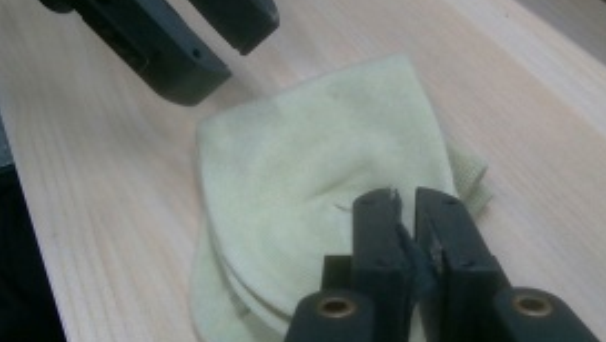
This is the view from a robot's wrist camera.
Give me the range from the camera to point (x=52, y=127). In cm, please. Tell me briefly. Point (x=52, y=127) sits 20.0 centimeters from the camera.
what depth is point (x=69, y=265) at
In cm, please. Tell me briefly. The range from the camera to point (x=69, y=265) is 16.4 centimeters.
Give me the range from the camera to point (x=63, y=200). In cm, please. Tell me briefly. The distance from the camera to point (x=63, y=200) is 18.0 centimeters.
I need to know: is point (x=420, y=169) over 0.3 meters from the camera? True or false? false
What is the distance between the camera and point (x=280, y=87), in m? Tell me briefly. The depth of point (x=280, y=87) is 0.199 meters.
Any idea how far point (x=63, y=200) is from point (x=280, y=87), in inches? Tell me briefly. Point (x=63, y=200) and point (x=280, y=87) sit about 3.5 inches from each other.
